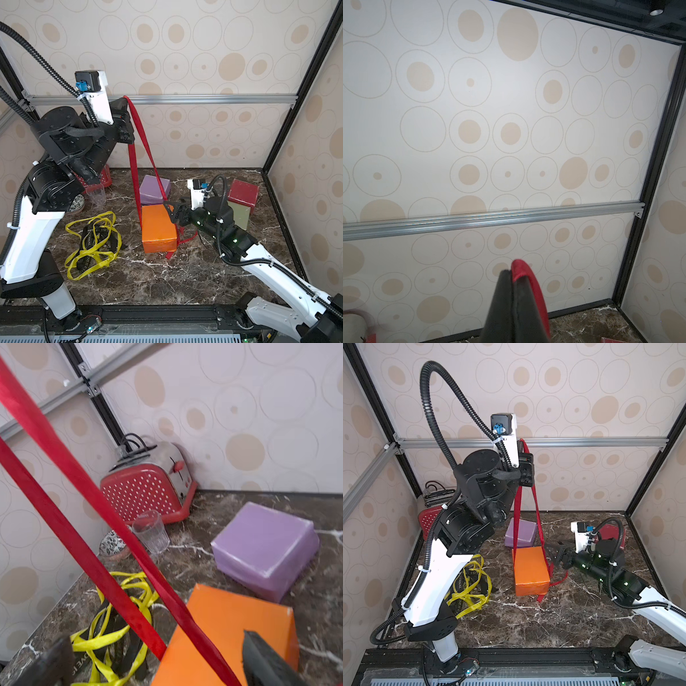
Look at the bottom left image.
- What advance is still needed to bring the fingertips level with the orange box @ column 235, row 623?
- Approximately 5.4 inches.
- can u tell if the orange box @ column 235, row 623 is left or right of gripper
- right
